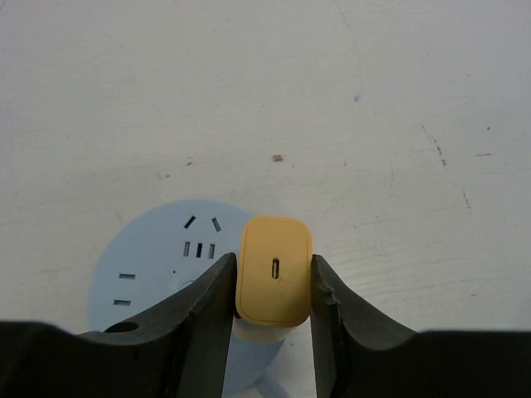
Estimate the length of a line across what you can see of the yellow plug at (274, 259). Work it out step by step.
Real span: about 4.0 cm
Opposite edges: (271, 326), (277, 217)
Span in the image = sqrt((277 - 271)^2 + (326 - 217)^2) = 109 px
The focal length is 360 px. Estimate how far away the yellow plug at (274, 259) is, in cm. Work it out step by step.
Depth = focal length * real span / span in the image = 360 * 4.0 / 109 = 13.2 cm
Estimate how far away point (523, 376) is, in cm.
3.1
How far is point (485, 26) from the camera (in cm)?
27.9
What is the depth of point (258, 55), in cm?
25.0
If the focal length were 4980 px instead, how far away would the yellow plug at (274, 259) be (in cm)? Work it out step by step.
Depth = focal length * real span / span in the image = 4980 * 4.0 / 109 = 182.8 cm
